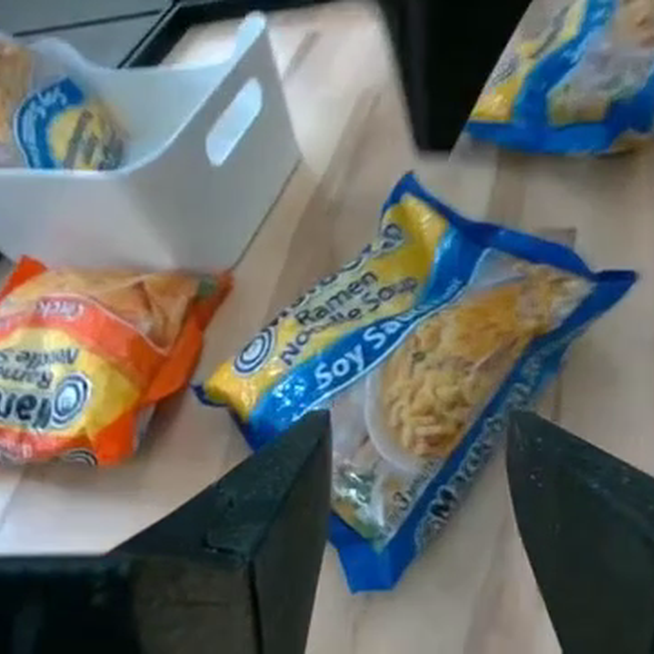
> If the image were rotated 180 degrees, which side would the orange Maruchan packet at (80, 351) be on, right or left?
Right.
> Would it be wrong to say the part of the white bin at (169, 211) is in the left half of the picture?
No.
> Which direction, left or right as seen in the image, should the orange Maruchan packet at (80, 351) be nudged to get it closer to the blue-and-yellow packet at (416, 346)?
Right.
